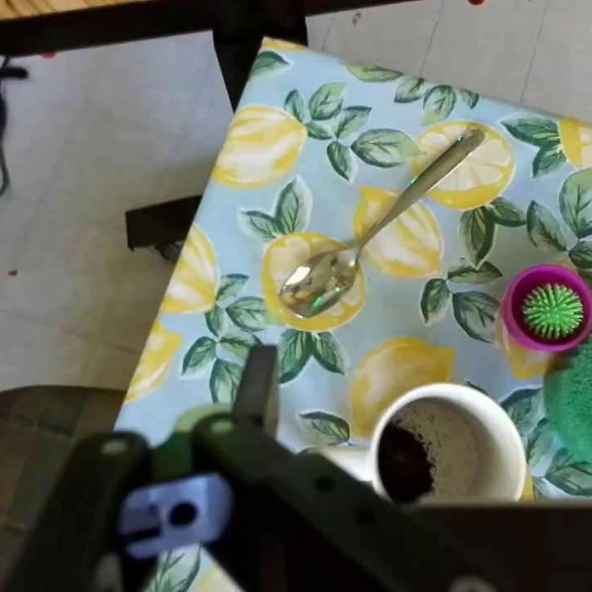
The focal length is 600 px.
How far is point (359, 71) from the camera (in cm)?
48.6
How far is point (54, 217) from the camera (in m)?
1.238
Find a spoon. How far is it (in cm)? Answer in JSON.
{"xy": [321, 280], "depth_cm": 42.0}
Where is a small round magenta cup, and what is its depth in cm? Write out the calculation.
Position in the image: (536, 276)
Edges: (538, 349), (559, 267)
Apparent size = √((559 − 538)² + (349 − 267)²) = 85 px
Actual size ≈ 6.0 cm
Depth = focal length × actual size / apparent size = 600 × 6.0 / 85 = 42.4 cm
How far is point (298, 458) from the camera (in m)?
0.098
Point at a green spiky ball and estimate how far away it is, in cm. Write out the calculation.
Position in the image: (551, 309)
Edges: (524, 318), (582, 304)
Apparent size = √((582 − 524)² + (318 − 304)²) = 60 px
Actual size ≈ 4.0 cm
Depth = focal length × actual size / apparent size = 600 × 4.0 / 60 = 40.0 cm
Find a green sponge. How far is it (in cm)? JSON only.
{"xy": [569, 389], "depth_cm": 39.0}
